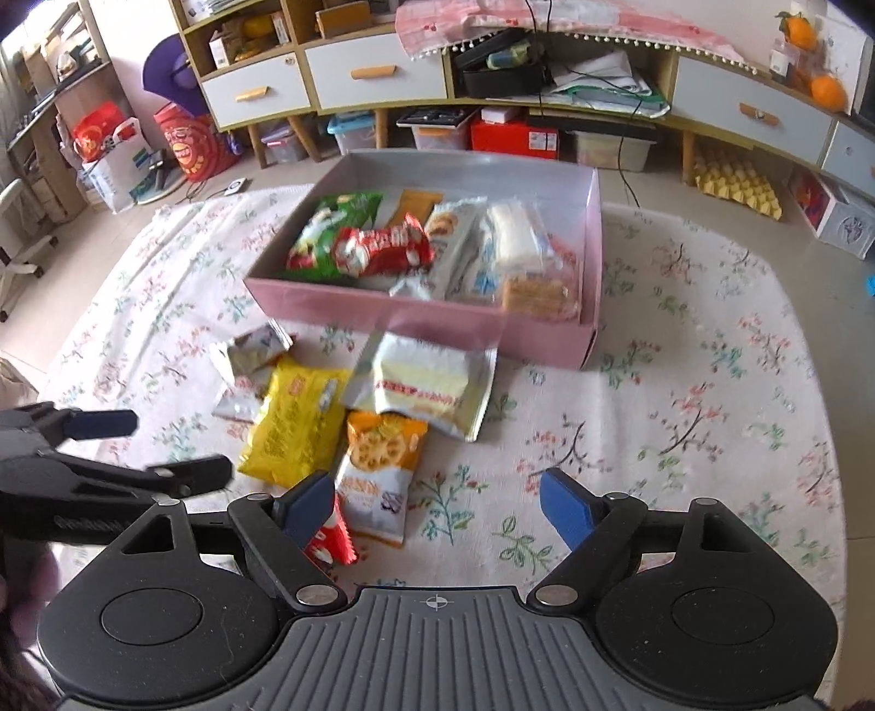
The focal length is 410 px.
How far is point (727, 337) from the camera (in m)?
0.259
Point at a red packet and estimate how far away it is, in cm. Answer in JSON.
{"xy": [329, 549], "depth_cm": 19.6}
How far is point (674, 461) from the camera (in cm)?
21.8
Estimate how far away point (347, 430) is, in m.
0.247
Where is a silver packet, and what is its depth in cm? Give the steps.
Position in the image: (442, 386)
Opposite edges: (359, 359), (489, 397)
Size in the image = sqrt((489 - 359)^2 + (397 - 359)^2) = 135 px
Real size ≈ 8.7 cm
Distance from the camera = focal length * real size / size in the image = 410 * 8.7 / 135 = 26.4 cm
